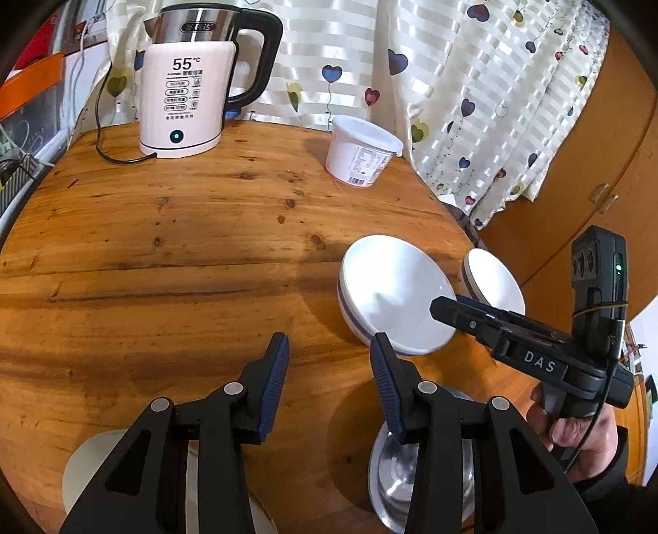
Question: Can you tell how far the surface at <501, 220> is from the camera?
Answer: 86.1 centimeters

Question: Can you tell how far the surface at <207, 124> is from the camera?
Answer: 29.3 centimeters

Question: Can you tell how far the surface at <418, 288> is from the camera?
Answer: 21.3 centimeters

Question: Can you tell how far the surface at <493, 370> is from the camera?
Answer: 25.6 centimeters

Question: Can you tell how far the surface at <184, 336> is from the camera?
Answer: 17.2 centimeters

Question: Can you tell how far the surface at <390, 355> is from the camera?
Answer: 9.8 centimeters

